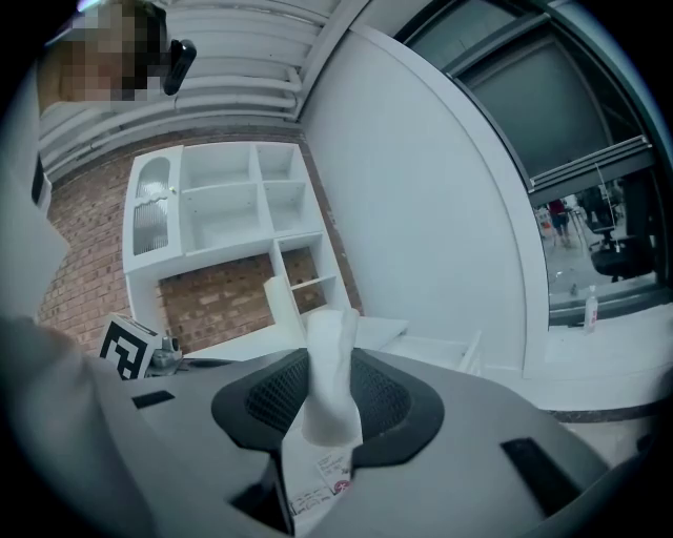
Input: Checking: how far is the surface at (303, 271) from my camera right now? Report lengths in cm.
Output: 107.6 cm
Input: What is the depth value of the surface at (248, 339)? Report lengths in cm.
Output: 74.3 cm
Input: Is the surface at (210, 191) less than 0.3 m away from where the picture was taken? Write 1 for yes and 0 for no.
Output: 0
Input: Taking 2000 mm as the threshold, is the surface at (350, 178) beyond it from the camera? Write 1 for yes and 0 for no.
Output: 0
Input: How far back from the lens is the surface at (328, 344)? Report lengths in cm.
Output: 10.0 cm
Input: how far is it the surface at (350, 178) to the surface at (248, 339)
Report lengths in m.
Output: 1.161 m
